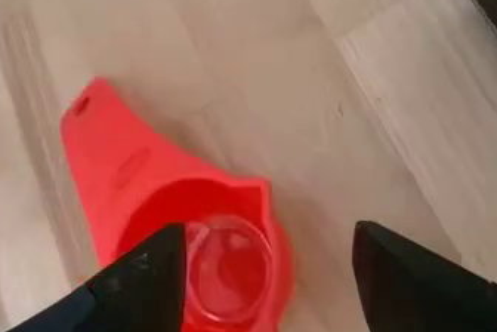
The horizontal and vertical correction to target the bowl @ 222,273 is 0.012 meters left and 0.035 meters down.
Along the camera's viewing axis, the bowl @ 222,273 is 0.164 meters out.
